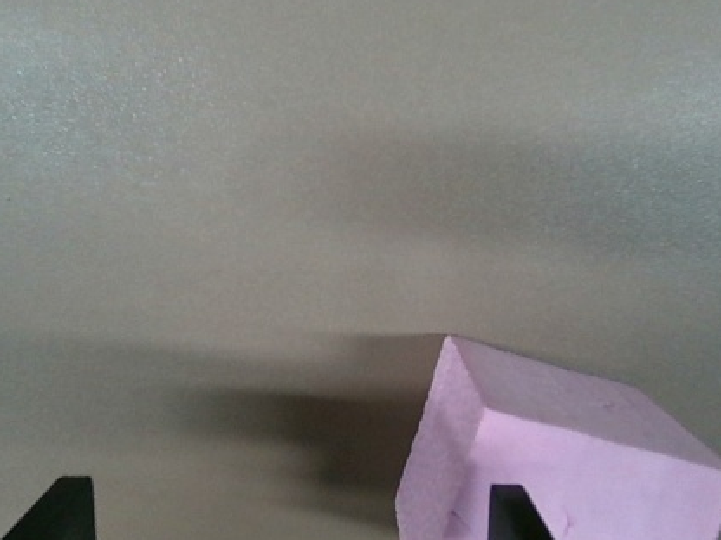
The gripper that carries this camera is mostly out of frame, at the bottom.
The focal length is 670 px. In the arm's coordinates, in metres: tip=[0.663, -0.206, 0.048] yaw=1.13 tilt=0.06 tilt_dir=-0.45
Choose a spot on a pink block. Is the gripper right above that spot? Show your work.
Pink block: pixel (631, 497)
Spot straight below the gripper: (302, 431)
Gap right in the picture ≈ 0.079 m
Gap up in the picture ≈ 0.008 m (measured in the arm's xy plane; from this camera angle, the point appears below the landing spot)
Picture right, in the arm's axes = (cos(yaw), sin(yaw)) = (cos(1.13), sin(1.13)) = (0.427, 0.904)
Picture up, in the arm's axes = (-sin(yaw), cos(yaw)) = (-0.904, 0.427)
Move = gap right × picture right + gap up × picture up = 0.079 × (0.427, 0.904) + 0.008 × (-0.904, 0.427) = (0.027, 0.075) m
Target = tip + move = (0.663, -0.206) + (0.027, 0.075) = (0.690, -0.131) m
Distance to move = √(0.027² + 0.075²) = 0.080 m
Lined up (within 0.02 m)? 0.080 ≥ 0.02, so no
